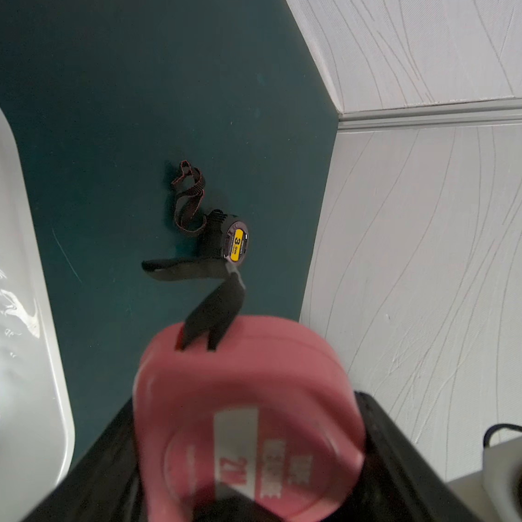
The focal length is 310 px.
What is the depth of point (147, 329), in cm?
29.5
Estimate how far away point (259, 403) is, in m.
0.066
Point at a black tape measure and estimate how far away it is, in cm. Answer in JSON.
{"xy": [221, 232], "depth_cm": 32.3}
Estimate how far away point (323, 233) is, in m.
0.650
